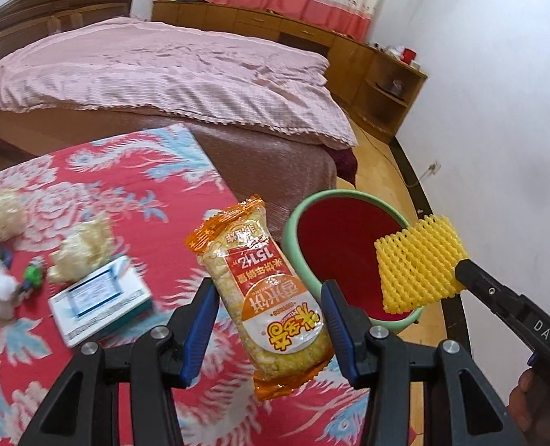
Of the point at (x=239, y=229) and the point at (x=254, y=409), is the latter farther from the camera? yes
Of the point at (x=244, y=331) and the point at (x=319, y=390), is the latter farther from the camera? yes
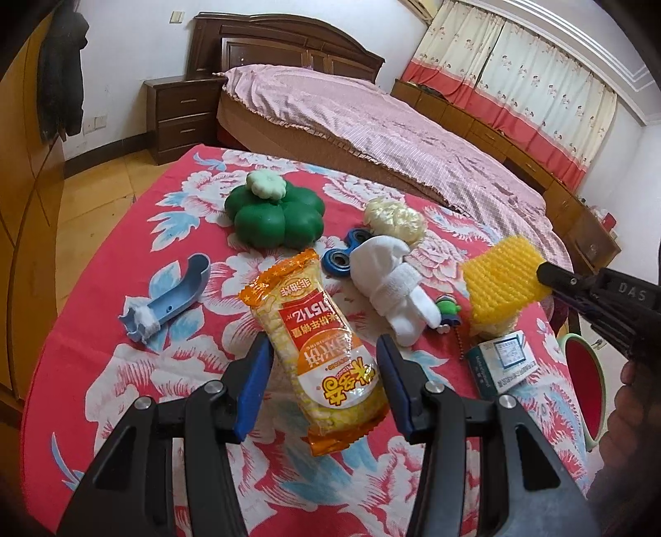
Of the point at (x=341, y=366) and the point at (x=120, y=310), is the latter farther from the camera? yes
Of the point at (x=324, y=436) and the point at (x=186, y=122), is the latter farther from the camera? yes
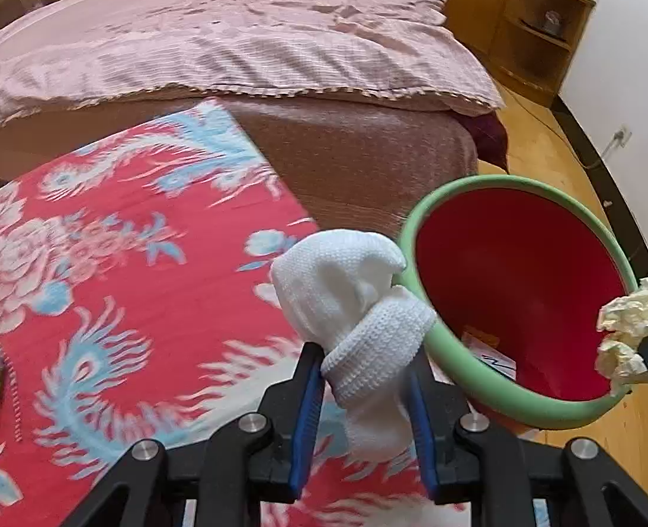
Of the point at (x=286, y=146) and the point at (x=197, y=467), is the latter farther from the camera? no
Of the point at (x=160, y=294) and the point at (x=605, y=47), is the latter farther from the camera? yes
